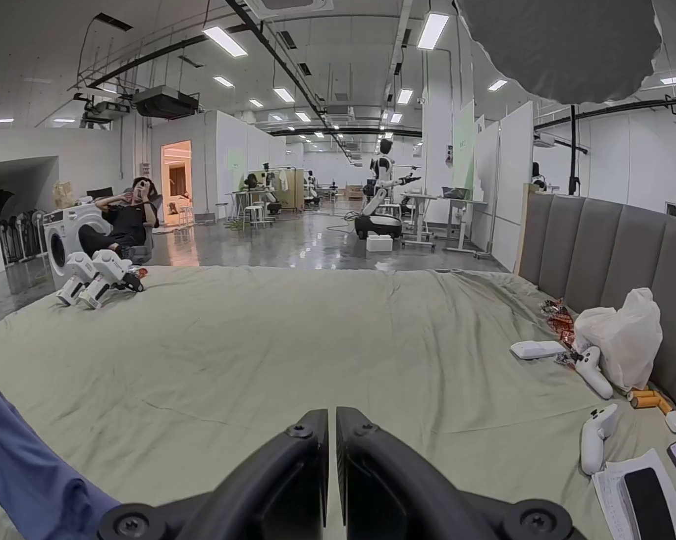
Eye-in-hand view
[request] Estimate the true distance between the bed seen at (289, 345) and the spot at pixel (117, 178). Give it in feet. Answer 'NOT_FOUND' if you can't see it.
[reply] 26.5
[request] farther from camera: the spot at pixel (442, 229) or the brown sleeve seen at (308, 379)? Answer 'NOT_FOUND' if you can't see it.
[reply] NOT_FOUND
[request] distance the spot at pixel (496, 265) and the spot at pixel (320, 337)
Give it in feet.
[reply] 10.0
